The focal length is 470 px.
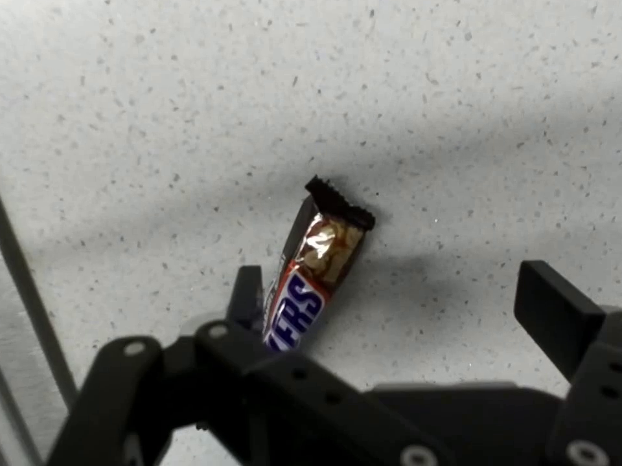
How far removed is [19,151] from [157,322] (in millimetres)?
95

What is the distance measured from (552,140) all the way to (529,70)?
0.111 ft

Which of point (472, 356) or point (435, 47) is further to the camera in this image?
point (472, 356)

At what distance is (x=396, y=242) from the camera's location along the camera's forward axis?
0.730ft

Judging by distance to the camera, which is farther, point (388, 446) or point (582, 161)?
point (582, 161)

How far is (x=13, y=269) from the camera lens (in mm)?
207

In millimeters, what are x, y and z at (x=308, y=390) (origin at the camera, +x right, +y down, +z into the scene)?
(-1, 28, 85)

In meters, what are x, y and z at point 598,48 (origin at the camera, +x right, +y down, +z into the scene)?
(0.122, -0.078, 0.203)

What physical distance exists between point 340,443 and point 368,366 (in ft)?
0.57

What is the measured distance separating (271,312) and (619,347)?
0.432 ft

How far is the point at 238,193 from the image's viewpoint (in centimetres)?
20.7

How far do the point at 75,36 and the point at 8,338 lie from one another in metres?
0.14

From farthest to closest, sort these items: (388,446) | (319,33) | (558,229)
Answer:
1. (558,229)
2. (319,33)
3. (388,446)

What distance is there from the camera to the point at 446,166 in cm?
21.3

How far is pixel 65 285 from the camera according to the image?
0.696 feet

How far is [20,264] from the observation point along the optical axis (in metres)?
0.21

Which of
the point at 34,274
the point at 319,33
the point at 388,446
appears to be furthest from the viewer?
the point at 34,274

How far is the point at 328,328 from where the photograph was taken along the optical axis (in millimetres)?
234

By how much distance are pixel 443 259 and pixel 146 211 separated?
0.14 meters

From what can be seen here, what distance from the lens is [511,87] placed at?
0.669ft

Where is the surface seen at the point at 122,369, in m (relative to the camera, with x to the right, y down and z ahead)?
(-0.040, 0.029, 0.099)

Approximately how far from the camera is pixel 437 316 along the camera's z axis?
9.38 inches

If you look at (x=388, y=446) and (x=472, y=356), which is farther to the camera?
(x=472, y=356)
